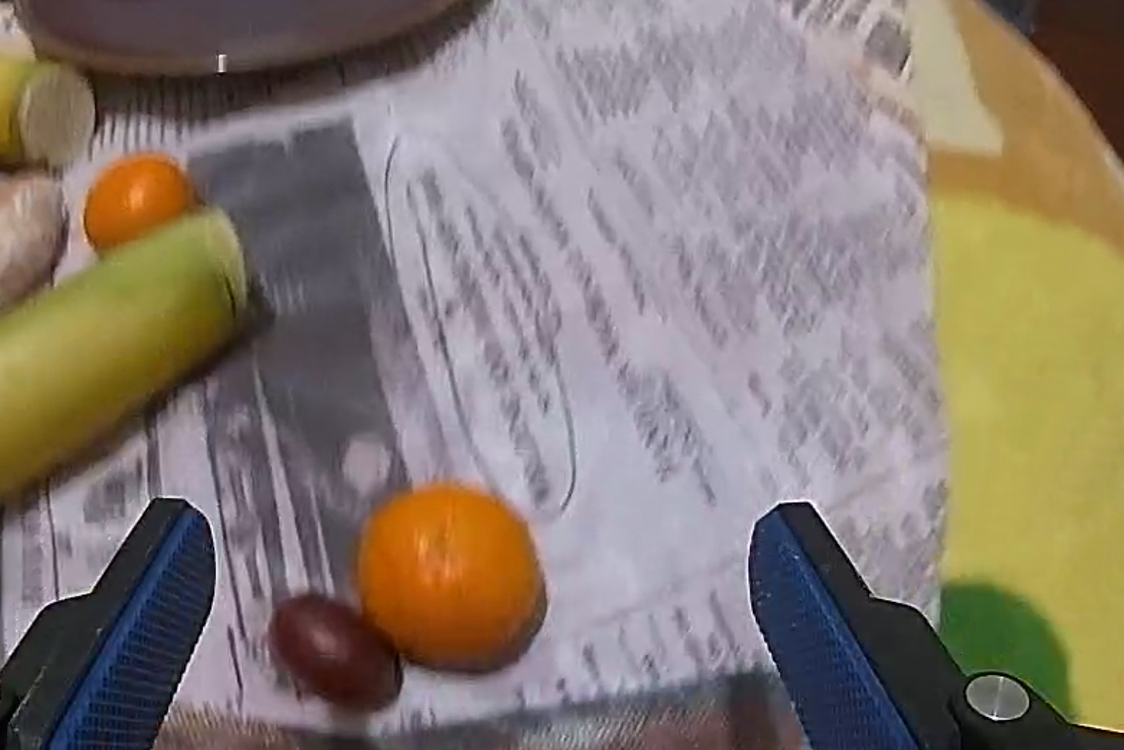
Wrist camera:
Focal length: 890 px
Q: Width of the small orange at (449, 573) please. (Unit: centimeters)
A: about 3.7cm
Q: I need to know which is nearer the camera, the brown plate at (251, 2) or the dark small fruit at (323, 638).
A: the dark small fruit
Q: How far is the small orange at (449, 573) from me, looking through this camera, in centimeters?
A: about 16.6cm
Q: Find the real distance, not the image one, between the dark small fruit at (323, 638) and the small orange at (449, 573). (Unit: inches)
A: about 1.2in
